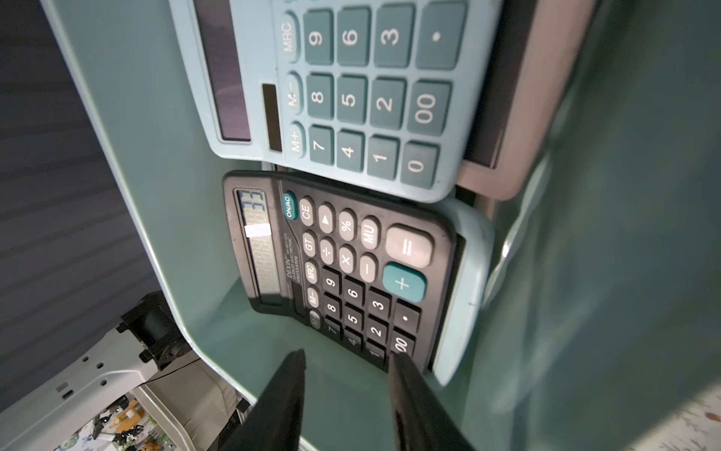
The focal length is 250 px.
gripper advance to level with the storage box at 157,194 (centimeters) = 8
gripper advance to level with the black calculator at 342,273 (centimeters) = 7
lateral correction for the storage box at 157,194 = left
